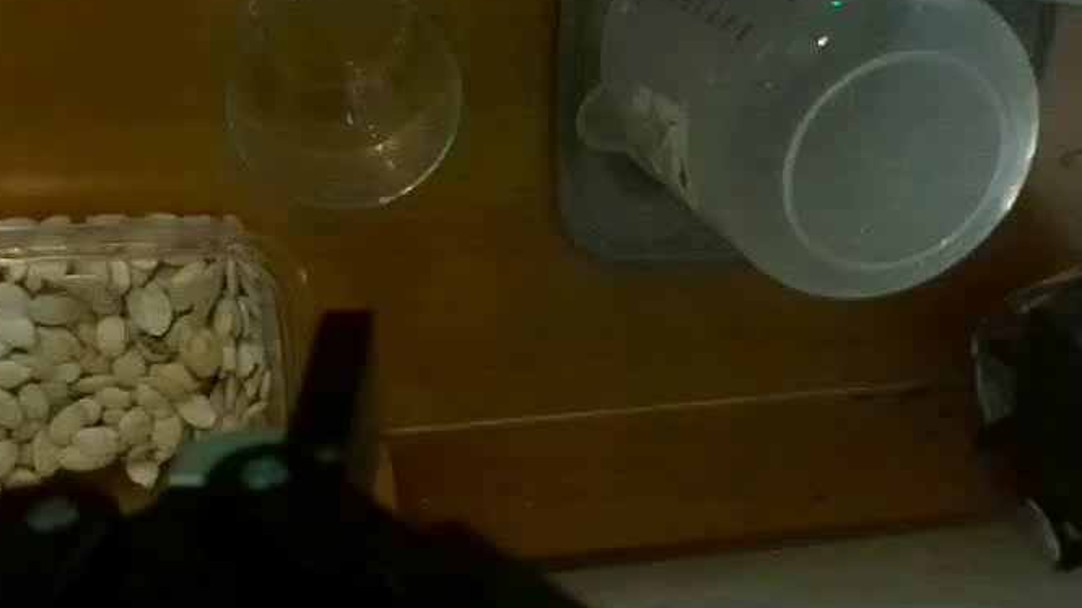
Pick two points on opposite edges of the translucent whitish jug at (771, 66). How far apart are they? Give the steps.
True size ~ 15.4 cm
Edges: (608, 18), (1034, 145)
Size in the image = sqrt((1034 - 608)**2 + (145 - 18)**2) = 445 px
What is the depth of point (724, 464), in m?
0.574
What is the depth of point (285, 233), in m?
0.485
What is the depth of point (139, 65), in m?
0.446
